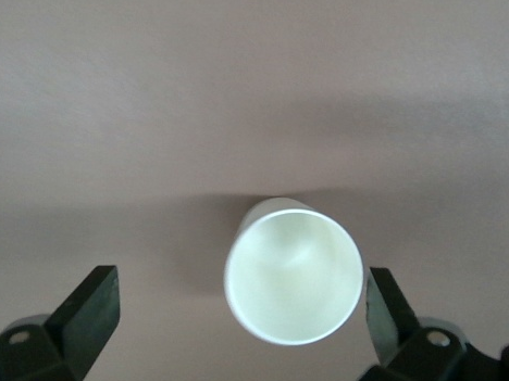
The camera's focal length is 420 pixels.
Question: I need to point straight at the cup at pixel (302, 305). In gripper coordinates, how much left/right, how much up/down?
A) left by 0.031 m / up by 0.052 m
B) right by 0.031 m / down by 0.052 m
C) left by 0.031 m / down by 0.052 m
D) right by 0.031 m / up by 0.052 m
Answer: B

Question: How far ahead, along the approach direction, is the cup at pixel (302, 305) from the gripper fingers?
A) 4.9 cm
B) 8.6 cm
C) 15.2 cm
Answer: B

